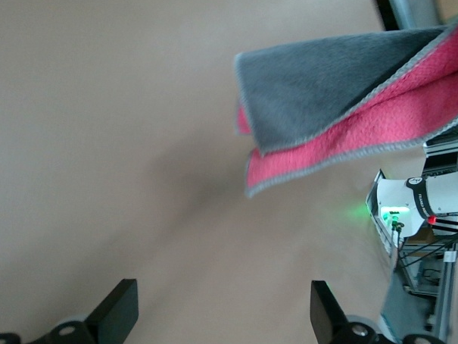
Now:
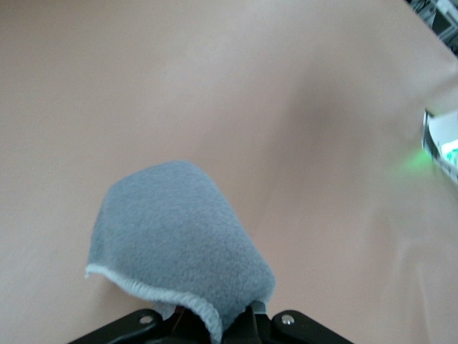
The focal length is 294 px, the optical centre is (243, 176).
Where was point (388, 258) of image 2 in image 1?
[300, 291]
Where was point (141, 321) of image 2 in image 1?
on the gripper
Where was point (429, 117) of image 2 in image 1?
[381, 177]
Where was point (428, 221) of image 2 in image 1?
[347, 269]
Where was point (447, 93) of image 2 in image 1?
[403, 162]
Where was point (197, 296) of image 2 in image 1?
moved
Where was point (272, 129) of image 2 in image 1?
[237, 133]
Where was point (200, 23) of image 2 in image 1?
[204, 3]
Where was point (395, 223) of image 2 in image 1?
[318, 261]
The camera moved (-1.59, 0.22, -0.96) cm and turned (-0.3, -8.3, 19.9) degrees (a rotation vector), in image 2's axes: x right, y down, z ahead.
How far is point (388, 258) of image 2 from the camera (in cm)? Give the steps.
Match in image 1: (300, 291)
Lens distortion: small
Without the rotation = (300, 291) rotated by (0.3, 8.3, -19.9) degrees = (383, 260)
Shift in x = 383 − 388 = -5 px, too small to triangulate
Depth ≈ 58.4 cm
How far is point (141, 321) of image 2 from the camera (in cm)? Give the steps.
Match in image 1: it moves with the camera, so can't triangulate
Depth ≈ 10.7 cm
